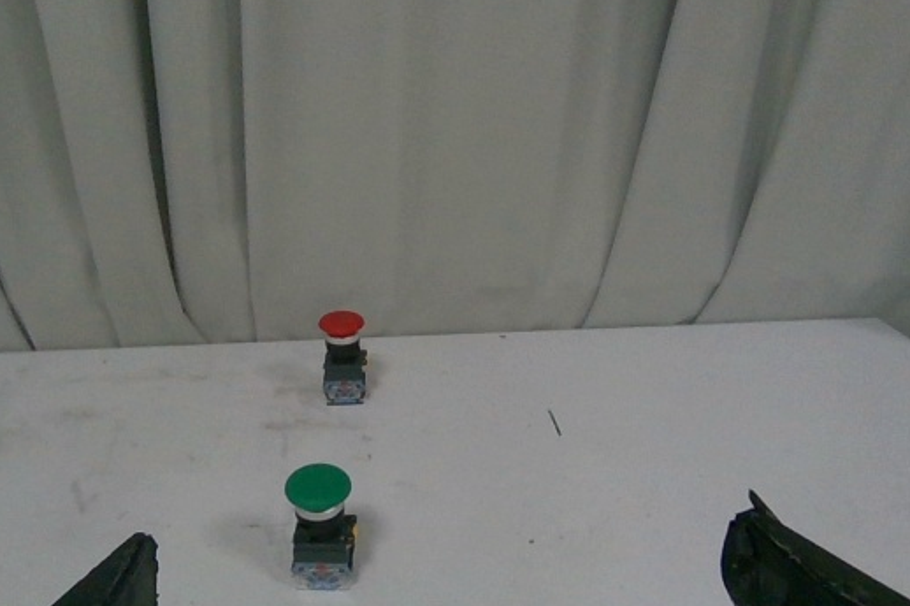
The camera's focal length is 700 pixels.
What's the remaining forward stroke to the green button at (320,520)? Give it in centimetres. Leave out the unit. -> 22.6
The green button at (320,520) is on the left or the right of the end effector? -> left
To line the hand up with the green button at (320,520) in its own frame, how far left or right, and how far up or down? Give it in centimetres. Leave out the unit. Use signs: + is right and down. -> -3.1, 19.8
